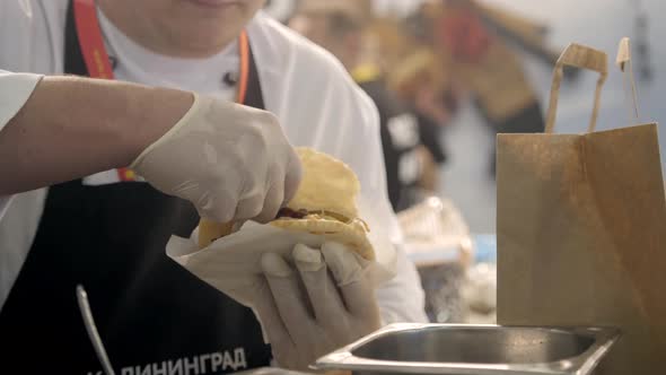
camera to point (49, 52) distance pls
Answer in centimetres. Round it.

Estimated at 100 cm.

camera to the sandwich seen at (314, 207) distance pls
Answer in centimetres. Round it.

Estimated at 90 cm.

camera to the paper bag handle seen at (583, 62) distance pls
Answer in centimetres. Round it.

Estimated at 76 cm.

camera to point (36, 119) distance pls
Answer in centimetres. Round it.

Estimated at 75 cm.

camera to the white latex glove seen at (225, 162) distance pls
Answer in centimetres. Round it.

Estimated at 81 cm.

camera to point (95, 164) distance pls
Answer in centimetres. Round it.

Estimated at 77 cm.

